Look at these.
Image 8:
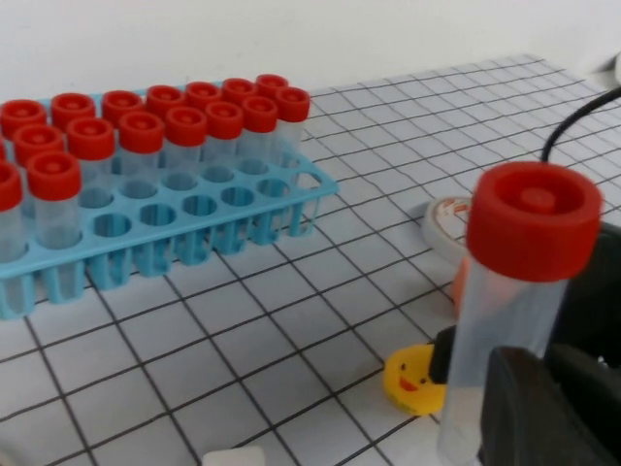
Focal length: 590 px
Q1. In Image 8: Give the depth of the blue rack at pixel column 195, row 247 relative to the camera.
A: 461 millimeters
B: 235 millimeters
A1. A

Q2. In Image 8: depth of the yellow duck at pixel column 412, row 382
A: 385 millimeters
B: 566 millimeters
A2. A

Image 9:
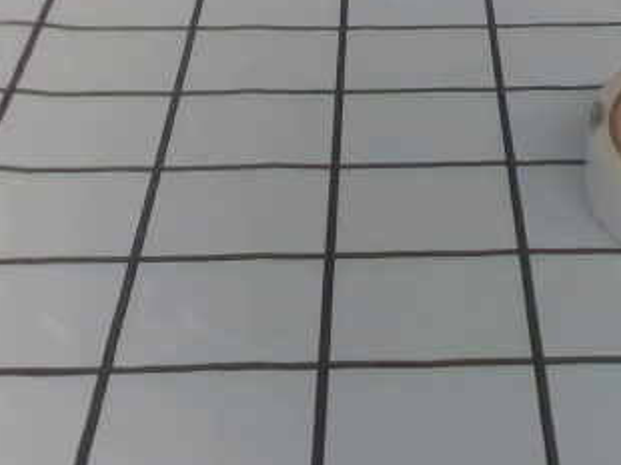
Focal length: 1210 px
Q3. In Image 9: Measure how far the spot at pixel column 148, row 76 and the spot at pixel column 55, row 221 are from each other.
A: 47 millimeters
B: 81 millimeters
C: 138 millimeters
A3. B

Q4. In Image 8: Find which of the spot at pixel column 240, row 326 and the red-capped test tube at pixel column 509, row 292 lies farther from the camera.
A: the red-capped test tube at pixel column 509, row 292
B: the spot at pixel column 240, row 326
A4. B

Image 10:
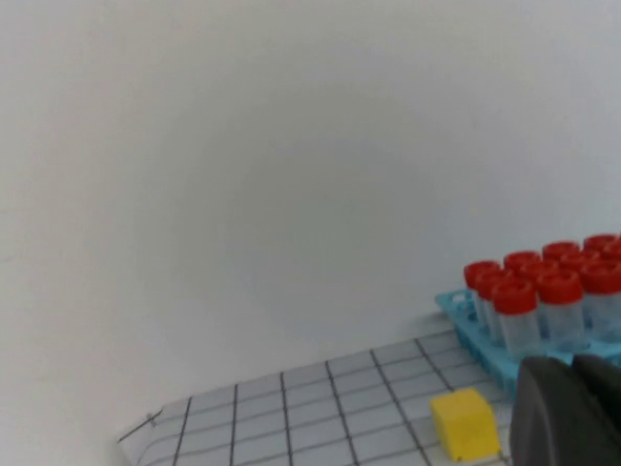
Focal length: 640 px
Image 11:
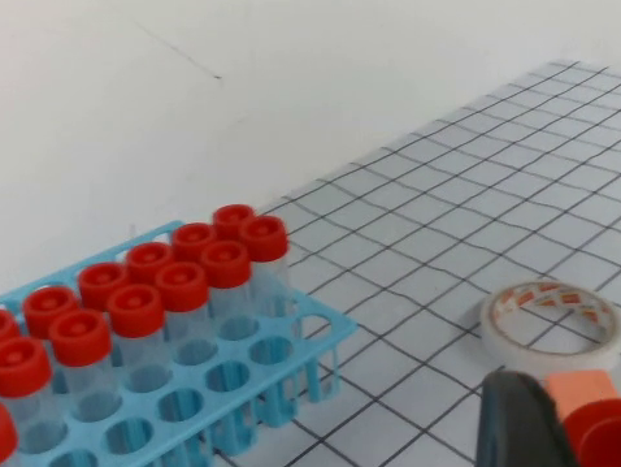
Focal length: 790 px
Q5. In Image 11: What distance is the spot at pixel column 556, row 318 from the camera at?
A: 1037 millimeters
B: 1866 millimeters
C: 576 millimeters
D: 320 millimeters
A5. C

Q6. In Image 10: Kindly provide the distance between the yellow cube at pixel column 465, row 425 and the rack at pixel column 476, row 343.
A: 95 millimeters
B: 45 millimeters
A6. A

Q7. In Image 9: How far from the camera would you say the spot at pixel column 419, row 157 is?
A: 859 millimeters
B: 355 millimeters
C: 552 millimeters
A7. B

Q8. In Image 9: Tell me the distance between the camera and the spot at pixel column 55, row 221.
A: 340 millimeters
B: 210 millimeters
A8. A

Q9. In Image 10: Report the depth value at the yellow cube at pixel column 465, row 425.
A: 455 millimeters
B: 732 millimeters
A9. A

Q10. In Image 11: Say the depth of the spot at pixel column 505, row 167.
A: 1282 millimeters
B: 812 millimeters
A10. B

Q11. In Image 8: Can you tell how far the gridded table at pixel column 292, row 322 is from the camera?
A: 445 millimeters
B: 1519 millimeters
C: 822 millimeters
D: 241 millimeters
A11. A

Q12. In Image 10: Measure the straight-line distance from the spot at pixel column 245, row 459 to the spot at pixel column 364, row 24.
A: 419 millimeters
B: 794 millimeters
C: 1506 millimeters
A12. A

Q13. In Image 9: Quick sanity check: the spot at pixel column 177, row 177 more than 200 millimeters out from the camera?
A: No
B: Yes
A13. B

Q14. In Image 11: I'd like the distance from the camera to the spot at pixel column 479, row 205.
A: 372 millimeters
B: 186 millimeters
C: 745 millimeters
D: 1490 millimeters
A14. C

